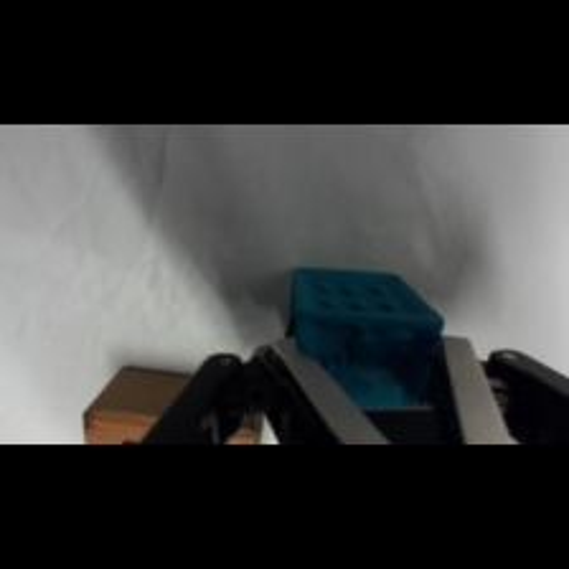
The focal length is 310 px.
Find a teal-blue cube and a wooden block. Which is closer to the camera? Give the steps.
Teal-blue cube: at (374, 334), depth ≈ 10.9 cm
Wooden block: at (135, 400), depth ≈ 15.6 cm
Depths: 10.9 < 15.6
Answer: teal-blue cube
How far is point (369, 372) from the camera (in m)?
0.112
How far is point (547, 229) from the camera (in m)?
0.145
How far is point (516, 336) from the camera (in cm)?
16.5
